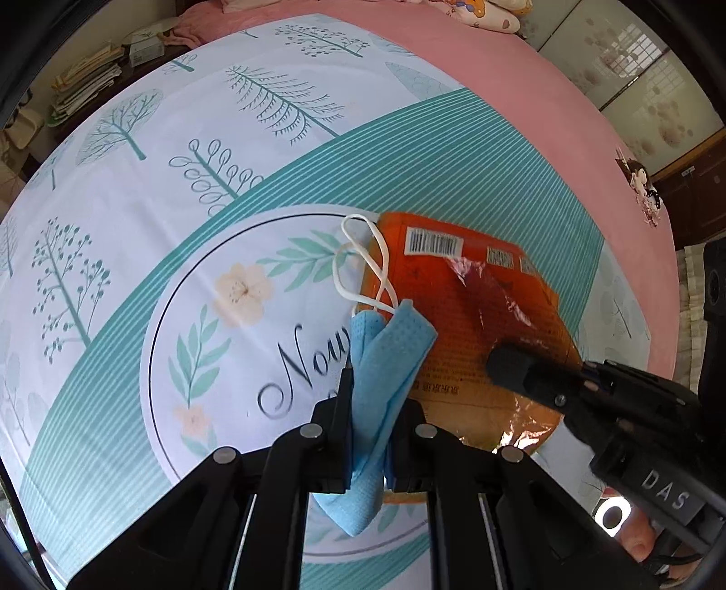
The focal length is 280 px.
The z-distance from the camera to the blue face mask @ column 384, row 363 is 8.5 centimeters.
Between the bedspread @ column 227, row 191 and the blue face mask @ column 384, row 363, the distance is 13.4 centimeters.
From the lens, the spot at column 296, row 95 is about 16.9 centimeters away.
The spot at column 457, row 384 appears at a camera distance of 10.8 centimeters.
